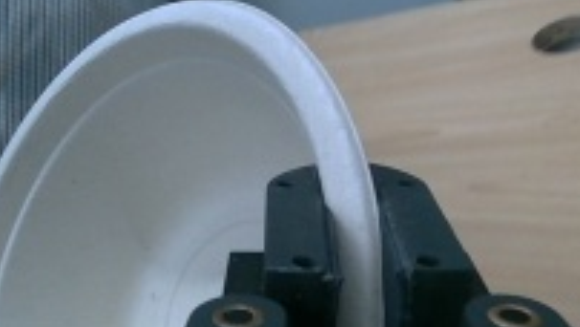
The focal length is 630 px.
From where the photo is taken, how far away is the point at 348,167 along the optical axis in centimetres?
9.6

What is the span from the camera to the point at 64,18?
0.32 meters

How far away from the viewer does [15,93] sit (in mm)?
321

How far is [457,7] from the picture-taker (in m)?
0.54

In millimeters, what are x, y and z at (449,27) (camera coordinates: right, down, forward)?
(132, -113, 520)

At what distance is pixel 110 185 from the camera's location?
20.5 centimetres

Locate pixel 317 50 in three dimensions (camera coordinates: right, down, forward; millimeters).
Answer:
(26, -109, 604)

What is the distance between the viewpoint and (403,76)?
0.49 m

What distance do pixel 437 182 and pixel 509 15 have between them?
0.637ft

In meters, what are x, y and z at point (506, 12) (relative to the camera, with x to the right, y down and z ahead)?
(0.172, -0.119, 0.496)

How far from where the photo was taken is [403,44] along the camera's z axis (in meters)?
0.53

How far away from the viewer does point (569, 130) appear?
1.172ft

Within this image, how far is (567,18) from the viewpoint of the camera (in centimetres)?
45.4

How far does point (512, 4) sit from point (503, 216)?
0.24 meters
